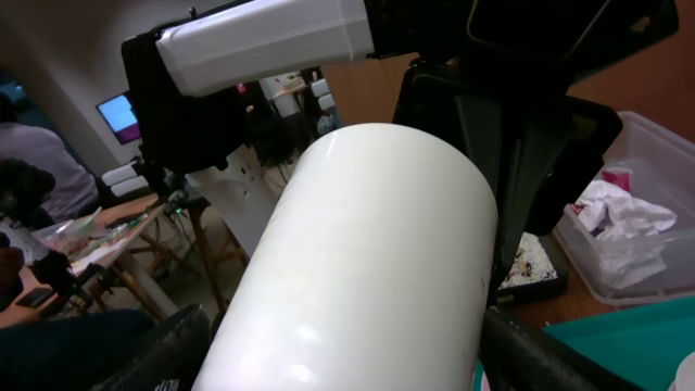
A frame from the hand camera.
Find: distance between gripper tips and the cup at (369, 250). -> approximately 1.2 inches
